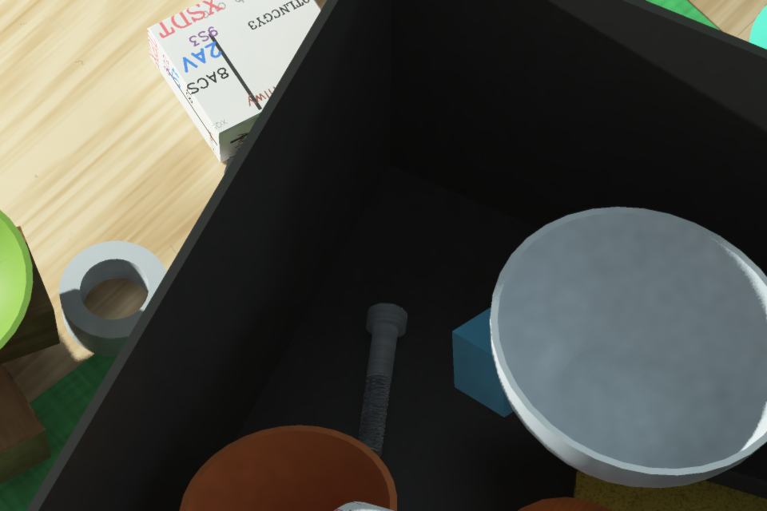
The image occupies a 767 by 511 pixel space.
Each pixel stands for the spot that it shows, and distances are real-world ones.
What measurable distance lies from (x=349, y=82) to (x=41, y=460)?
22.9 centimetres

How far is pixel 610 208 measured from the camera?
1.406 metres

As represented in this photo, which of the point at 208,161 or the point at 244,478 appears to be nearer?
the point at 244,478

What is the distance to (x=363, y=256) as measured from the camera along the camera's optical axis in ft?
5.206

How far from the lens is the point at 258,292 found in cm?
147.1

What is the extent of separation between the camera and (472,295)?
157.7cm

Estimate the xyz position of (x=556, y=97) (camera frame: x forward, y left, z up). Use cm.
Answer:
(148.8, -7.7, 7.0)

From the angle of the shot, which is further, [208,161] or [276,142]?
[208,161]

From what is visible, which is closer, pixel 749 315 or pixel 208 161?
pixel 749 315

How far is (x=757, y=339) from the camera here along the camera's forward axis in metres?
1.406

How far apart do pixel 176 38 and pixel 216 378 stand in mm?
223

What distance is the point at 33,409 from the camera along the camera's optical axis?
1.551 meters

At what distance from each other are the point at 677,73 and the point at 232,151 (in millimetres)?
273

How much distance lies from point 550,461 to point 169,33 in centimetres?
28.2

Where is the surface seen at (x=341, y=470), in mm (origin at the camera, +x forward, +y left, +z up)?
(1422, 18, -91)

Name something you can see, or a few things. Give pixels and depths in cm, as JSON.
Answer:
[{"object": "box", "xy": [228, 61], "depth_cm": 161.1}]

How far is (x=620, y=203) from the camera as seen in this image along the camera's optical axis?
5.051ft

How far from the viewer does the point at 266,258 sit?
4.788 feet
